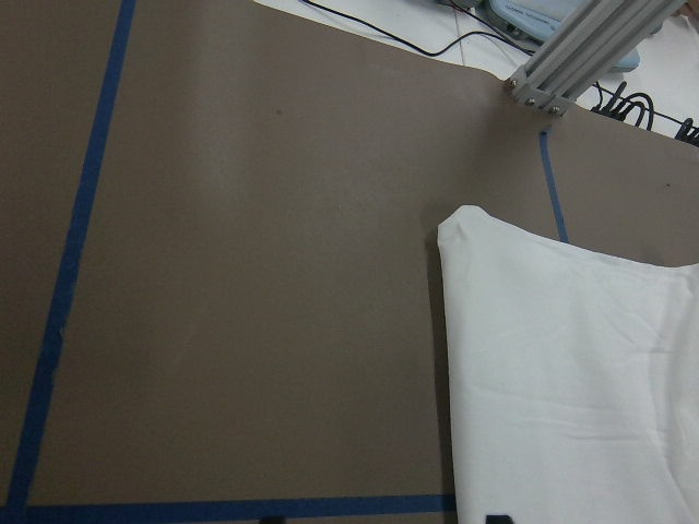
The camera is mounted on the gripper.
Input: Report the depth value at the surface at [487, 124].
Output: The range from the camera to the surface at [487, 124] is 499 millimetres.
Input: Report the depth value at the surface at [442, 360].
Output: The range from the camera to the surface at [442, 360] is 368 millimetres.
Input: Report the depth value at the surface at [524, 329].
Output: The range from the camera to the surface at [524, 329] is 409 millimetres.
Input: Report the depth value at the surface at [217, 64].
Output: The range from the camera to the surface at [217, 64] is 399 millimetres.
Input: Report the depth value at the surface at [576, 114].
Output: The range from the camera to the surface at [576, 114] is 568 millimetres.
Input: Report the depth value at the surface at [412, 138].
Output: The range from the camera to the surface at [412, 138] is 451 millimetres.
